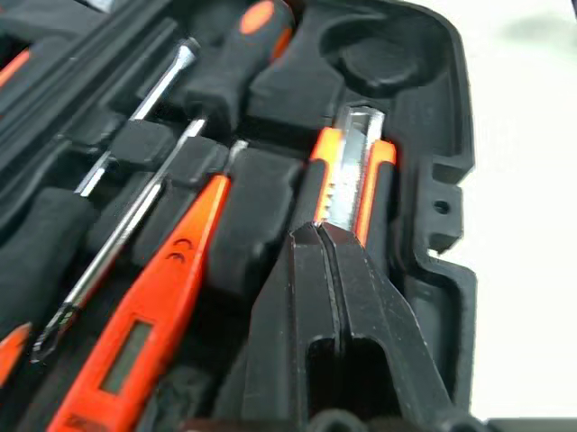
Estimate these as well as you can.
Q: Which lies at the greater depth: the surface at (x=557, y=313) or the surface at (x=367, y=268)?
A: surface at (x=557, y=313)
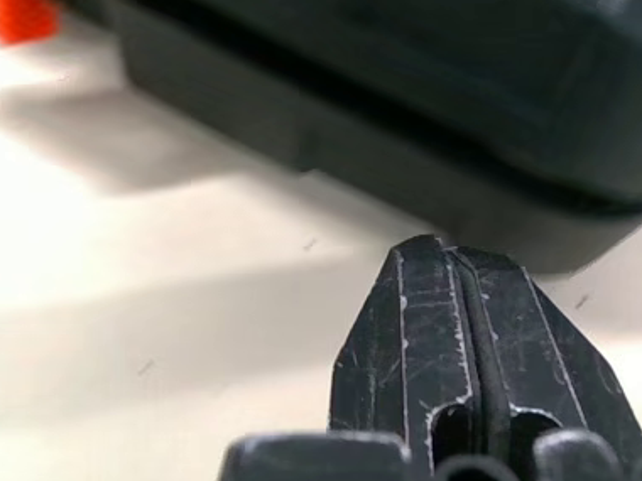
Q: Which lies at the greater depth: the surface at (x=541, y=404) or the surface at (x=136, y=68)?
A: surface at (x=136, y=68)
